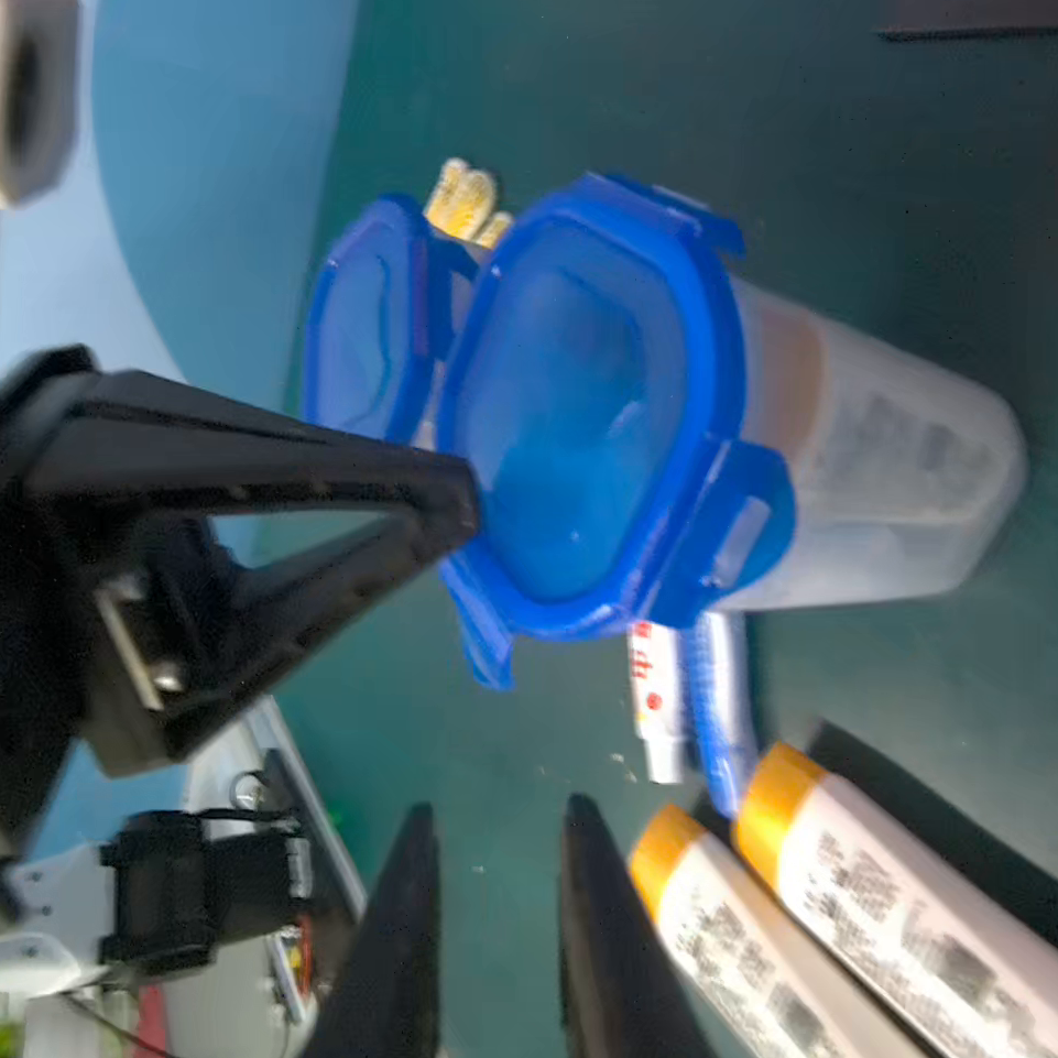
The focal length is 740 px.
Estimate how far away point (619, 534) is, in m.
0.14
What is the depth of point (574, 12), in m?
0.41
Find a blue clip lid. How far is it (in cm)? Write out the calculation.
Position in the image: (640, 513)
Opposite edges: (550, 197), (634, 621)
Size in pixels = sqrt((634 - 550)^2 + (621 - 197)^2) = 432 px
Real size: about 8.3 cm
Distance = focal length * real size / size in pixels = 740 * 8.3 / 432 = 14.2 cm
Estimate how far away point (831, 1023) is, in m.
0.21
